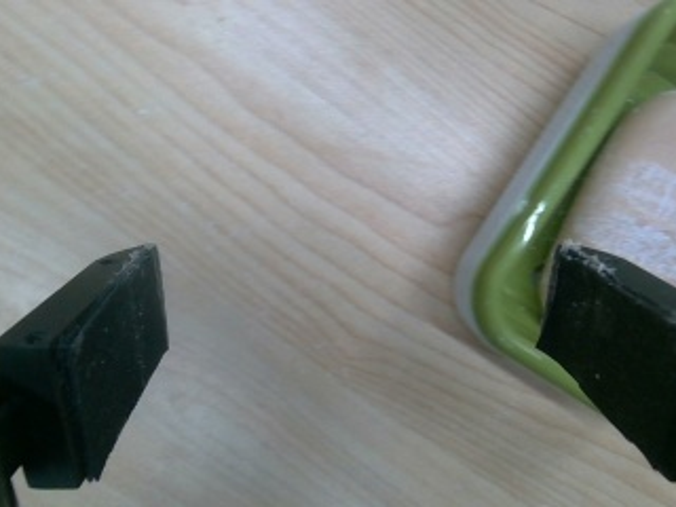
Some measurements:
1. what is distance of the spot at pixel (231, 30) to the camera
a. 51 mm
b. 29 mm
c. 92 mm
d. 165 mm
d
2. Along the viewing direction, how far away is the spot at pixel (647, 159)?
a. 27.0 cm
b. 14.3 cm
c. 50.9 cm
b
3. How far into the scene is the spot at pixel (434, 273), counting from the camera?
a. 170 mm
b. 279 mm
a
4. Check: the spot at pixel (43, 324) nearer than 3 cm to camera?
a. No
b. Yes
a
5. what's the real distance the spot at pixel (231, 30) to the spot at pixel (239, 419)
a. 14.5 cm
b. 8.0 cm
a
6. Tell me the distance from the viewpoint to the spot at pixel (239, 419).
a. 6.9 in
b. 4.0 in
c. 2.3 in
a
